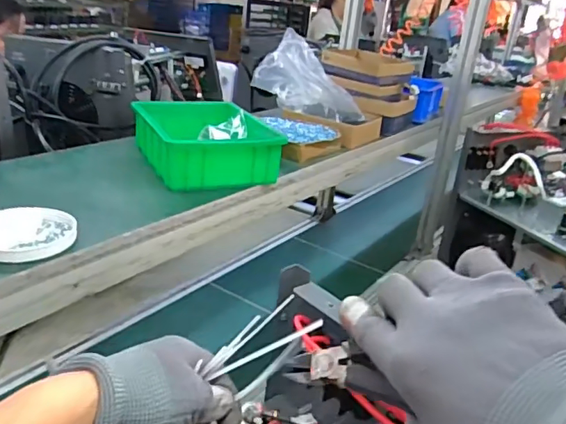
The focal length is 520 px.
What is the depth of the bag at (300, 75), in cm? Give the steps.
Edges: (269, 52), (358, 122)
Physical size ~ 23.6 cm
Size in the image = sqrt((358 - 269)**2 + (122 - 52)**2) = 113 px
Depth = focal length * physical size / size in the image = 520 * 23.6 / 113 = 108.6 cm
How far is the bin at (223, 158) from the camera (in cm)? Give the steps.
Edges: (136, 143), (287, 143)
Physical size ~ 23.5 cm
Size in the image = 287 - 136 = 151 px
Depth = focal length * physical size / size in the image = 520 * 23.5 / 151 = 80.9 cm
